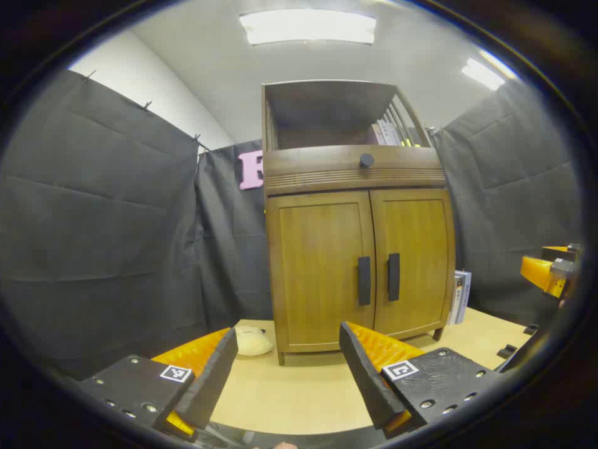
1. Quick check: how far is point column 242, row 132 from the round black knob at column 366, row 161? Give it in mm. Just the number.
3065
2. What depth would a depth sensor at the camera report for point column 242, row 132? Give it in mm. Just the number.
2864
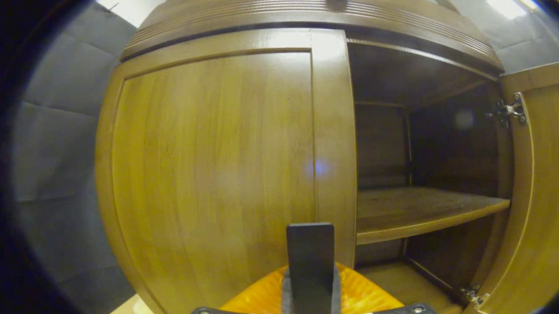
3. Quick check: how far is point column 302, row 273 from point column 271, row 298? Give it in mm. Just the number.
28
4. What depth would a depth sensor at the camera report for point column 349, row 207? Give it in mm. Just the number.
161
